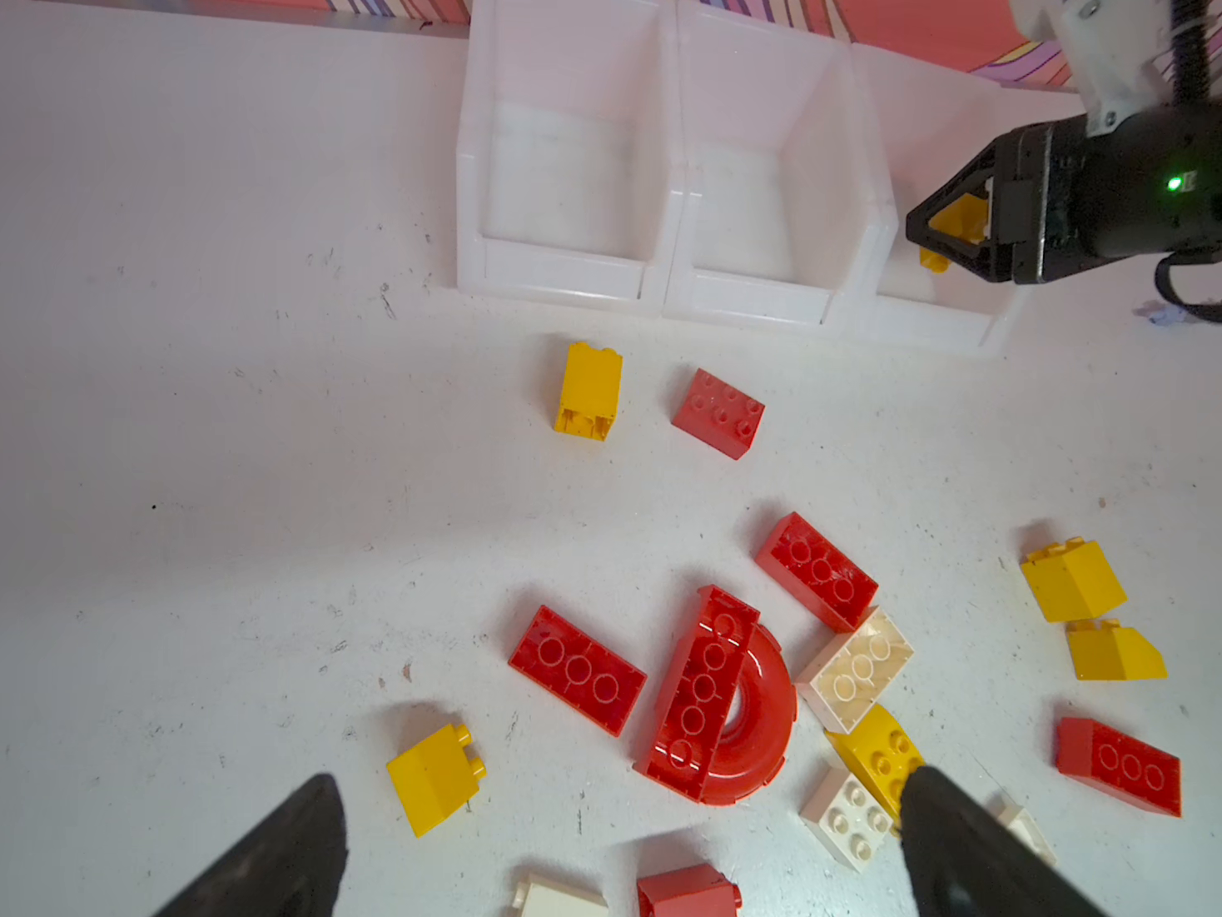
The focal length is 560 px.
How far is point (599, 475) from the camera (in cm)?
33.2
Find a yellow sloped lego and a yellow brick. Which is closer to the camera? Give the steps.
Yellow sloped lego: pixel (880, 755), depth ≈ 30.1 cm
Yellow brick: pixel (1069, 574), depth ≈ 35.1 cm
Comparison: 30.1 < 35.1
Closer to the camera: yellow sloped lego
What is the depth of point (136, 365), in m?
0.29
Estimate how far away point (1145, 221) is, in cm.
25.2
